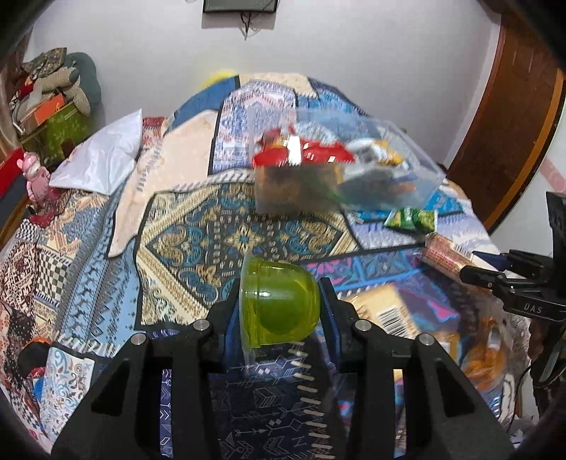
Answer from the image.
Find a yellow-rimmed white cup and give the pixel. Can't see any yellow-rimmed white cup.
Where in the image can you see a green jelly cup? (278, 308)
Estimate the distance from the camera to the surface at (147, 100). Approx. 101.2 cm.
